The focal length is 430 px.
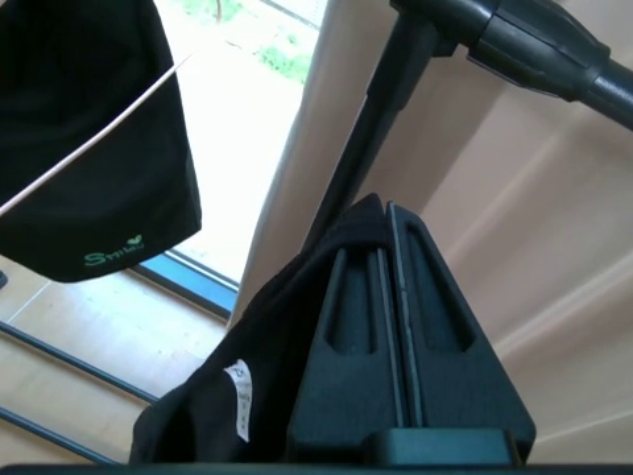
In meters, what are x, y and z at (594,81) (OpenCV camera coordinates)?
(0.114, -0.064, 0.167)

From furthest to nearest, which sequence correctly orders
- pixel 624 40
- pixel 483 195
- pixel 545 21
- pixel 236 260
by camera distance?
pixel 236 260
pixel 483 195
pixel 624 40
pixel 545 21

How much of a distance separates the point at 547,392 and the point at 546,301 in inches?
9.28

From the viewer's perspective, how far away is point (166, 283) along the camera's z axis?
1308mm

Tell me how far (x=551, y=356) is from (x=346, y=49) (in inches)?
21.64

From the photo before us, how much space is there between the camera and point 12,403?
42.33 inches

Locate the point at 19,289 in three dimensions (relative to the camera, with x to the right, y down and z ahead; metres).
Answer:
(-0.807, 0.142, 1.229)

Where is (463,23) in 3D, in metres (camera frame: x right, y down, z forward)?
(0.062, -0.090, 0.175)

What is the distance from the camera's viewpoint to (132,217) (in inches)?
24.05

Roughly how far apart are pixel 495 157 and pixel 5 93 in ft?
1.631

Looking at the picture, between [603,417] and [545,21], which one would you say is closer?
[545,21]

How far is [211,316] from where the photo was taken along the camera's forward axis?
4.350 feet

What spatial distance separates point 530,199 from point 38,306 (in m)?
1.259

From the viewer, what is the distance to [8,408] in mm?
1066

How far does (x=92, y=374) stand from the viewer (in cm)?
114.7

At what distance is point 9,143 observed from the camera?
1.519ft

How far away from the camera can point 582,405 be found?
61.2cm

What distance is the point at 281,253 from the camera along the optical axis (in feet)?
2.166

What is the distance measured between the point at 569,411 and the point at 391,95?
64.2 cm

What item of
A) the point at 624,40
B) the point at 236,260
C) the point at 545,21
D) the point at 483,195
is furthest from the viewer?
the point at 236,260

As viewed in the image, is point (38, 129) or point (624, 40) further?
point (38, 129)

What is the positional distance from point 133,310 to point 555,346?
43.37 inches

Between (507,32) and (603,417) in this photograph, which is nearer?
(507,32)
